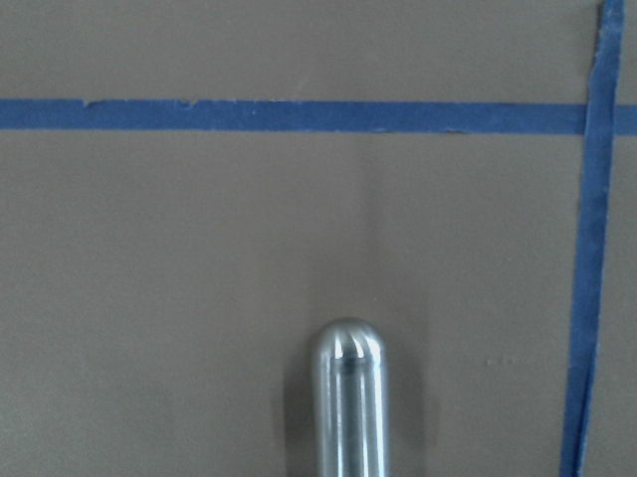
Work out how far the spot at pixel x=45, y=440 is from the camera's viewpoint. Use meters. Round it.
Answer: 0.16 m.
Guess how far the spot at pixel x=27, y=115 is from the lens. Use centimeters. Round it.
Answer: 15 cm.
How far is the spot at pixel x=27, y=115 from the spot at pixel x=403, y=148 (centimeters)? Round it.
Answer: 12 cm.
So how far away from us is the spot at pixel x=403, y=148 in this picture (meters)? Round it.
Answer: 0.15 m.
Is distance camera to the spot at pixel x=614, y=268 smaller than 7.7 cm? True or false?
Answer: False.
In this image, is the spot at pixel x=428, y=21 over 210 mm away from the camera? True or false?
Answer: False.
